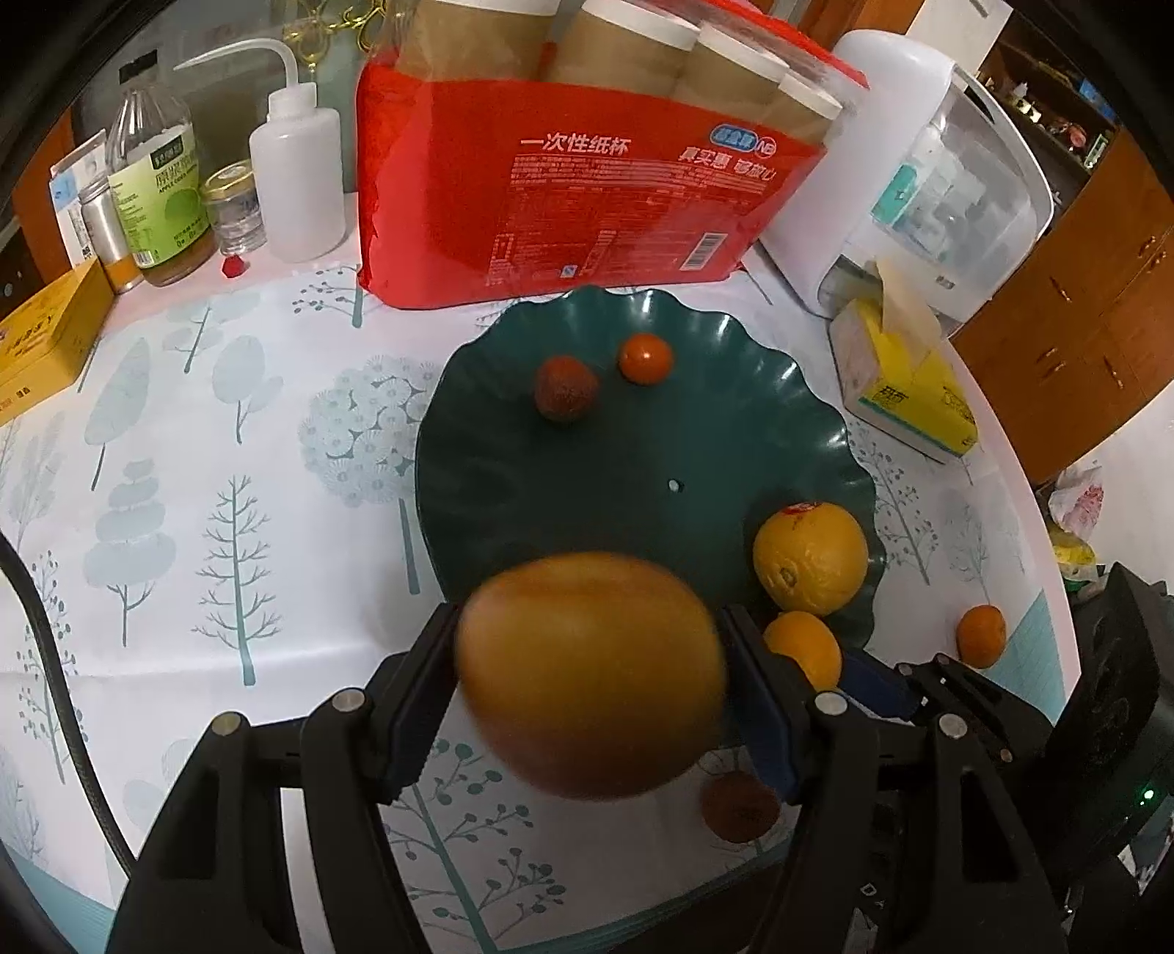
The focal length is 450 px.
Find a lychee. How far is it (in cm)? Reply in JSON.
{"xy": [566, 390], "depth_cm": 20.0}
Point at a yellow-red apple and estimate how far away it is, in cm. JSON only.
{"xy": [591, 672], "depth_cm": 6.9}
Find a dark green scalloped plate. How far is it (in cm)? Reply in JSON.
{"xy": [661, 441], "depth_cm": 22.6}
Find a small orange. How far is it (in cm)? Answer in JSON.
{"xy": [804, 646], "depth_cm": 14.3}
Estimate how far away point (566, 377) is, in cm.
20.0
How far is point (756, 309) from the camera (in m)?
0.320
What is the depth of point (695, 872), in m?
0.141
